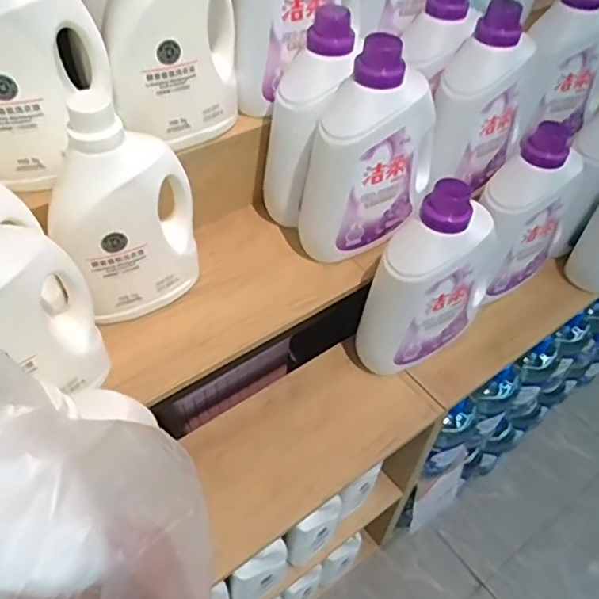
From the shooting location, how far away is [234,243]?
0.96 metres

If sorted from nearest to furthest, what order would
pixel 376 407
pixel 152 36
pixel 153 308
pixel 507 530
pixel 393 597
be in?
pixel 152 36 < pixel 153 308 < pixel 376 407 < pixel 393 597 < pixel 507 530

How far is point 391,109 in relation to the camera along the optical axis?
0.75m

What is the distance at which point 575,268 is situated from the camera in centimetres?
114.6

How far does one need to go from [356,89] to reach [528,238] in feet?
1.31

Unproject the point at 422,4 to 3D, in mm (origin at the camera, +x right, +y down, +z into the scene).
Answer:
(205, -490, 962)

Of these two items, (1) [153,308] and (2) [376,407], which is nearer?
(1) [153,308]

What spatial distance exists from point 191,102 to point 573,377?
1.19 meters

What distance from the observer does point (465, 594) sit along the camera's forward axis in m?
1.39

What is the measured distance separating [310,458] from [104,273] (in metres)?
0.41

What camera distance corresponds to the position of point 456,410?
1.02m

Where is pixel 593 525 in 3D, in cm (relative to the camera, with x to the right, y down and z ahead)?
(78.0, 60.1, 153.7)

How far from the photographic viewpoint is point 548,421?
5.625 ft

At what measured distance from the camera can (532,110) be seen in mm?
1040

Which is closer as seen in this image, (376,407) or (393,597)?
(376,407)

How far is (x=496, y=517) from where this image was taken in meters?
1.52

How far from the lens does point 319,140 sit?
0.81 metres

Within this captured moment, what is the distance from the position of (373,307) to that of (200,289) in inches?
10.35

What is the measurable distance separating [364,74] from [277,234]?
0.31 m

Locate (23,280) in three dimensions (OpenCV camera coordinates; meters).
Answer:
(-0.288, -0.020, 0.605)

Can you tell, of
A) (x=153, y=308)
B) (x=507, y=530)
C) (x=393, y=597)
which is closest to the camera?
(x=153, y=308)

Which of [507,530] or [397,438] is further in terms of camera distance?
[507,530]

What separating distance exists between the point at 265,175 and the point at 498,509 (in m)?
1.12
